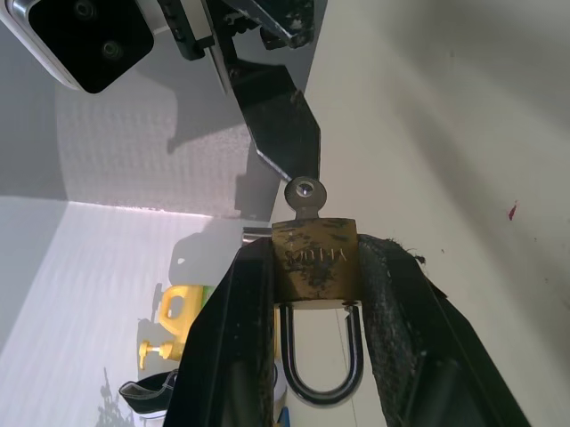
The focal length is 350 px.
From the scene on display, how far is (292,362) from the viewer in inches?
3.69

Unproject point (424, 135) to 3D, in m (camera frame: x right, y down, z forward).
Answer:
(0.096, -0.055, 0.239)

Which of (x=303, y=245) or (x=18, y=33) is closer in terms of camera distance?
(x=303, y=245)

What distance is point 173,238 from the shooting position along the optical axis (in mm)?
761

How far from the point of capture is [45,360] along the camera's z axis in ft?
1.853

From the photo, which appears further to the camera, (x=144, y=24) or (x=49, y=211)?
(x=49, y=211)

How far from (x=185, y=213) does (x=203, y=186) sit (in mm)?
91

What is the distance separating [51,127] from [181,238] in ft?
1.056

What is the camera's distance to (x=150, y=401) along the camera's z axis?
0.498 metres

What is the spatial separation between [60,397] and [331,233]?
0.632 meters

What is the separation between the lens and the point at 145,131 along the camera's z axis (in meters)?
0.665

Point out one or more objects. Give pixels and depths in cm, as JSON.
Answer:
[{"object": "key", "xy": [305, 192], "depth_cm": 11.2}, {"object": "brass padlock", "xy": [313, 258], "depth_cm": 9.2}]

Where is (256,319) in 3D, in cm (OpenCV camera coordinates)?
(-0.5, 1.9, 6.5)

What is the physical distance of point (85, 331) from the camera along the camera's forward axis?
0.603m

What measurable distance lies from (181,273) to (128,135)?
0.289 m

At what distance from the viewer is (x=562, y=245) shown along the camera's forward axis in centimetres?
13.6

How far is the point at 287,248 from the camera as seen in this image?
0.310ft
